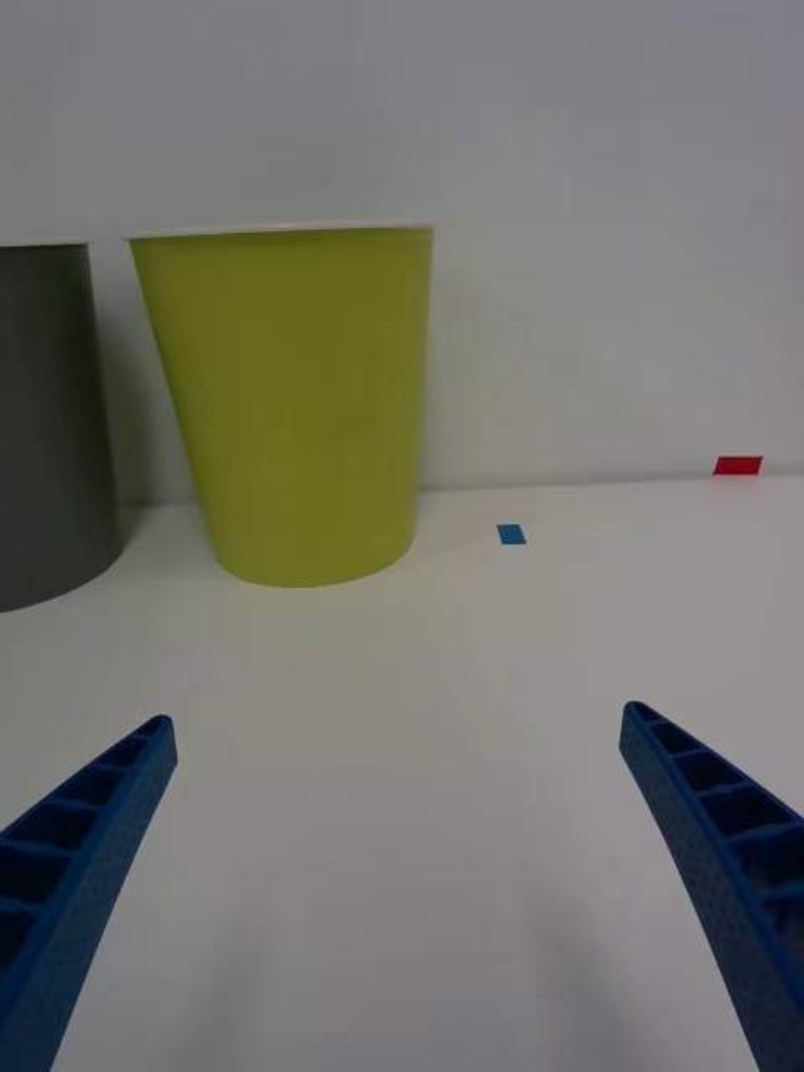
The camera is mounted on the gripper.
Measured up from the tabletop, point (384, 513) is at 43 millimeters.
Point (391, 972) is 0 millimeters above the tabletop.
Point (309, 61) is 341 millimeters above the tabletop.
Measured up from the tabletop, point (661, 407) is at 71 millimeters.
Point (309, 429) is 115 millimeters above the tabletop.
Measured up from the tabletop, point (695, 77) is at 325 millimeters.
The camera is 224 millimeters above the tabletop.
